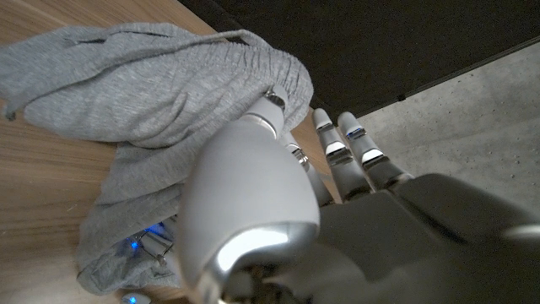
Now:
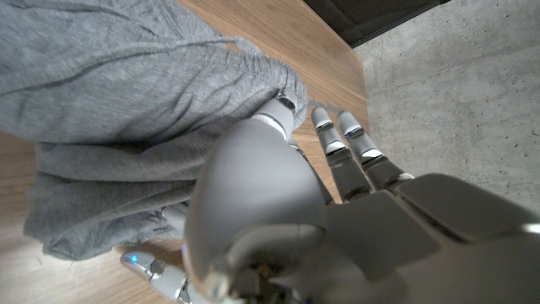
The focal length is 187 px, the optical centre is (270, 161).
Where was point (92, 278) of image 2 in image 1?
out of view
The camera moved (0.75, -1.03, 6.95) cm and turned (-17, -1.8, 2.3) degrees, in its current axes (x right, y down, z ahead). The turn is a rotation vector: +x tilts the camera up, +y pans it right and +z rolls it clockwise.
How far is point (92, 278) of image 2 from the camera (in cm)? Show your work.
Match in image 1: out of view, so can't triangulate
Estimated depth ≈ 17.0 cm
